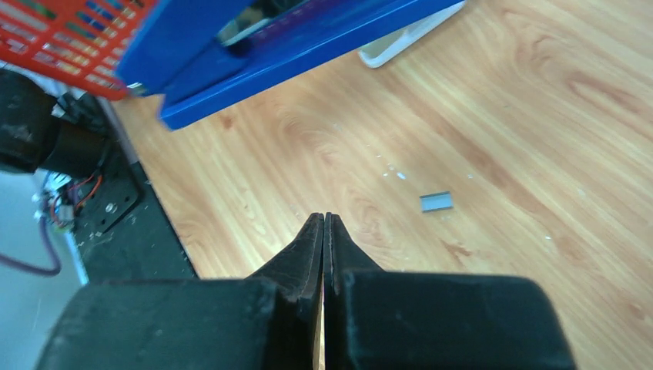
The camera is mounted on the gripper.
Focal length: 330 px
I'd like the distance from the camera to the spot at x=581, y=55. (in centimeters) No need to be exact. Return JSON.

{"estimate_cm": 26}

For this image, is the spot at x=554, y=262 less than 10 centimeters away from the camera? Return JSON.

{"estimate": false}

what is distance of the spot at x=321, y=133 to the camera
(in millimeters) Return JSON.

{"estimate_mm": 319}

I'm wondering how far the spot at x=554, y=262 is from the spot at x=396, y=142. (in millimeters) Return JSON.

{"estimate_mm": 148}

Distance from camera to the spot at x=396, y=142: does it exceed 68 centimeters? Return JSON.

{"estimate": false}

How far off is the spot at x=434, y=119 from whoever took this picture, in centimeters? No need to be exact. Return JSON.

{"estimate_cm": 28}

